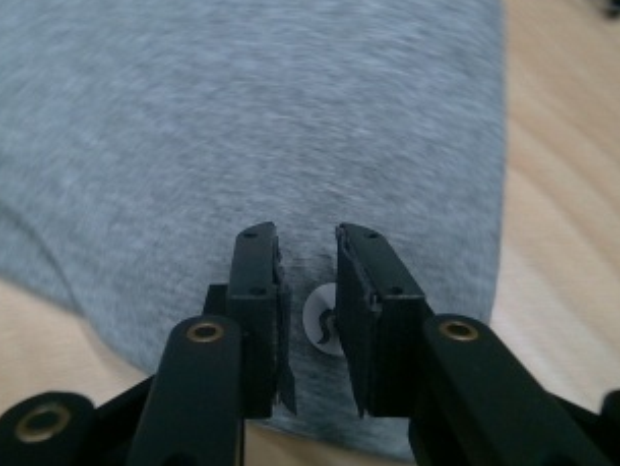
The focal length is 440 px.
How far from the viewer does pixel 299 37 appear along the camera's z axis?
0.459 feet

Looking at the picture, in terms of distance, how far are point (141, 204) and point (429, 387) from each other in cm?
7.4

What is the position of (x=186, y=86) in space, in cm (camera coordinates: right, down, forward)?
(-3.8, -4.4, 13.1)

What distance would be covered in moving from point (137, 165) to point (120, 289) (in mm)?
32

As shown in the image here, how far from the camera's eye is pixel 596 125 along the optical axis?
0.14m

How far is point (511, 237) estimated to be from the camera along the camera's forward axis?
129 mm

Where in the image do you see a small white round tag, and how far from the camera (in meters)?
(324,318), 0.095 meters

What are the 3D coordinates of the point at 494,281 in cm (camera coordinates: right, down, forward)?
(5.0, 1.3, 12.4)

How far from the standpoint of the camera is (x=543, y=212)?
13.3 centimetres

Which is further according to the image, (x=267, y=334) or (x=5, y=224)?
(x=5, y=224)

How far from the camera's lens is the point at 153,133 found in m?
0.11

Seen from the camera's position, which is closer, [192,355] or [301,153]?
[192,355]

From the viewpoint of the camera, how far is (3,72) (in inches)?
5.07

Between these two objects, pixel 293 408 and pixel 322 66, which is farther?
pixel 322 66

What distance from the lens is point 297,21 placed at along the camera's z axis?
142mm

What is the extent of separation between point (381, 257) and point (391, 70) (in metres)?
0.08

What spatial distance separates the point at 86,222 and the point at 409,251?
83 mm

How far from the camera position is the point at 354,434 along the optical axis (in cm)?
9.2
